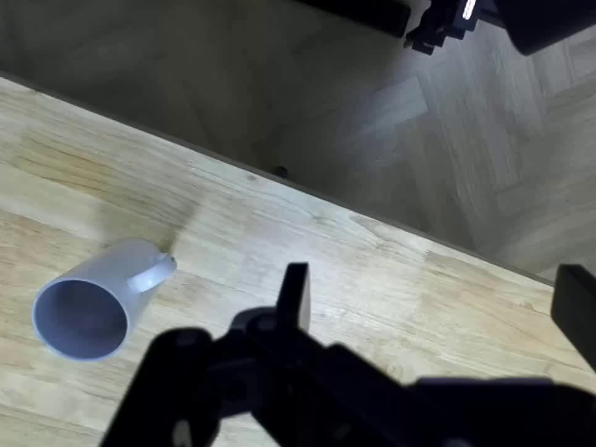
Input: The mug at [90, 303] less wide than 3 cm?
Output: No.
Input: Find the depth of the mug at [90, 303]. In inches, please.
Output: Approximately 18.5 in.
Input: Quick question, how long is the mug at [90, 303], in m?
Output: Around 0.136 m long.
